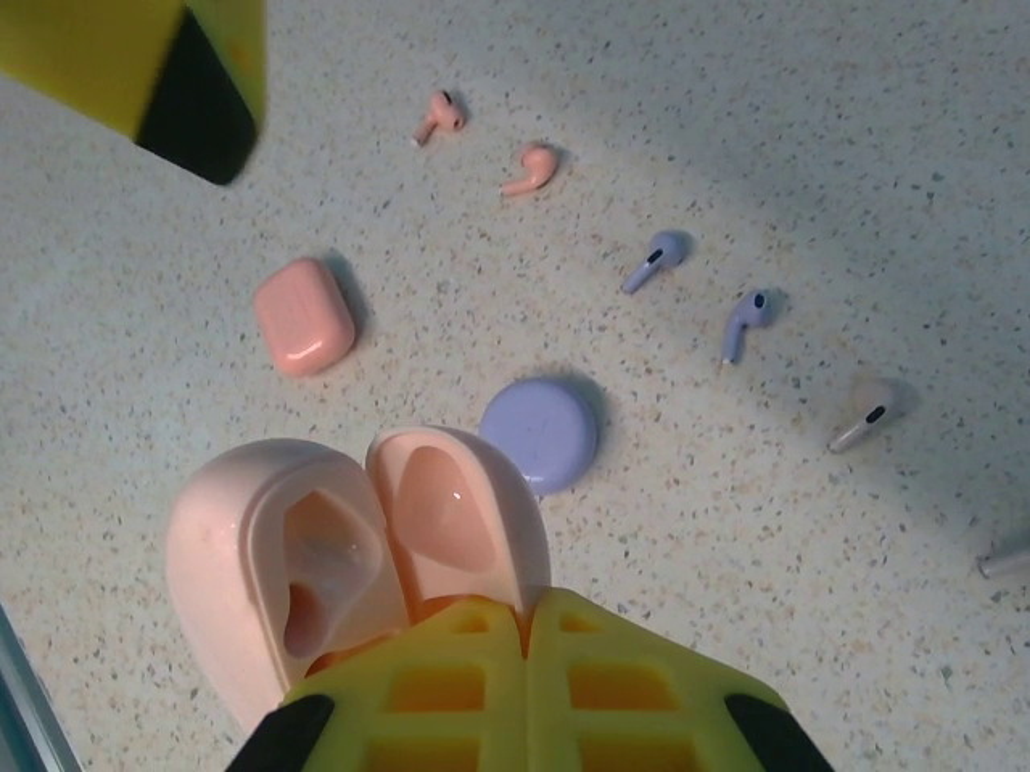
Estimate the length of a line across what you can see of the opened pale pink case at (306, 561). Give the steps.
Physical size ≈ 4.6 cm
Edge pixels: (178, 616), (517, 471)
Apparent size = √((517 − 178)² + (616 − 471)²) = 369 px
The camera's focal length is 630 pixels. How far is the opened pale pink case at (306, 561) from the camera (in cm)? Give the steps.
Depth = focal length × physical size ÷ apparent size = 630 × 4.6 ÷ 369 = 7.9 cm
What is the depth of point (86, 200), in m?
0.41
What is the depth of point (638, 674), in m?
0.07
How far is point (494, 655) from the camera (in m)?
0.07
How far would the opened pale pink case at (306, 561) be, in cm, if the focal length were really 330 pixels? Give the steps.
Depth = focal length × physical size ÷ apparent size = 330 × 4.6 ÷ 369 = 4.1 cm
